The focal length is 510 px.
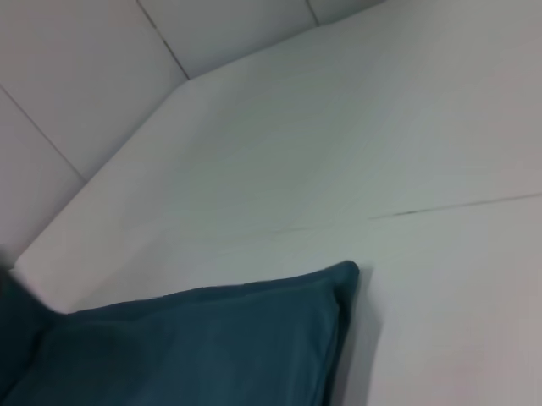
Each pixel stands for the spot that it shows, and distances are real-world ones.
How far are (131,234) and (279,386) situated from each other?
1.361 feet

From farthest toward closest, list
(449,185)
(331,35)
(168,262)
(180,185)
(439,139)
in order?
(331,35), (180,185), (168,262), (439,139), (449,185)

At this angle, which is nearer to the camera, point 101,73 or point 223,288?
point 223,288

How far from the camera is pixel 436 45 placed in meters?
0.665

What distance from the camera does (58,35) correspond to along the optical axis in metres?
1.011

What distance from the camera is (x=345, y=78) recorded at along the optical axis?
0.738 meters

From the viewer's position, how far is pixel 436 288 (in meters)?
0.360

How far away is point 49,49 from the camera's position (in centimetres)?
99.4

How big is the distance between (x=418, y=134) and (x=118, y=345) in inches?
14.29

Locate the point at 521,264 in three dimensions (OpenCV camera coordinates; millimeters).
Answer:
(160, 39, 338)

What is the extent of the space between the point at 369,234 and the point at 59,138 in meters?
0.762

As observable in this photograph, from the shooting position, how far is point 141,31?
1168 mm

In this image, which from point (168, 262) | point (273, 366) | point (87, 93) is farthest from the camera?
point (87, 93)

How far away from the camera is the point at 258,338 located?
40.3cm

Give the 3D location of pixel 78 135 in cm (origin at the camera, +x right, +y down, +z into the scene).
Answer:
(-39.2, -13.8, 102.7)

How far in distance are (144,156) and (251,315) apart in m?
0.599

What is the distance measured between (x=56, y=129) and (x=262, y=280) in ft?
2.292

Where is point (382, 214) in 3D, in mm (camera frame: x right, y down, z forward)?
(94, 8, 454)

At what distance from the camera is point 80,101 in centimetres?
103.6

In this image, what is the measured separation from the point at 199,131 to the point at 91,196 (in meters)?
0.235

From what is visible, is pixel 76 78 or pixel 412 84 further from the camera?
pixel 76 78

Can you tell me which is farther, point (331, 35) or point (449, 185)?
point (331, 35)

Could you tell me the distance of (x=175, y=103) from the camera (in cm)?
112.9
